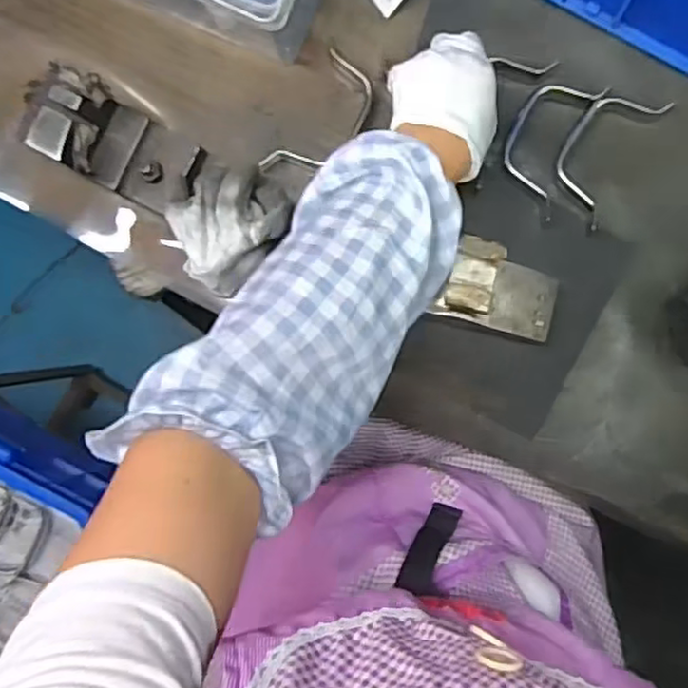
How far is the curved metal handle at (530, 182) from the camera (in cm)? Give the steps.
Endpoints: (605, 91), (545, 221)
Real size ≈ 11.4 cm
Size in the image = √((605 - 545)² + (221 - 91)²) = 143 px
Focal length ≈ 670 px
Distance = focal length × real size / size in the image = 670 × 11.4 / 143 = 53.4 cm
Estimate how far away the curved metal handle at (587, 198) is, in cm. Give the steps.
Endpoints: (672, 101), (590, 230)
Real size ≈ 12.3 cm
Size in the image = √((672 - 590)² + (230 - 101)²) = 153 px
Distance = focal length × real size / size in the image = 670 × 12.3 / 153 = 53.9 cm
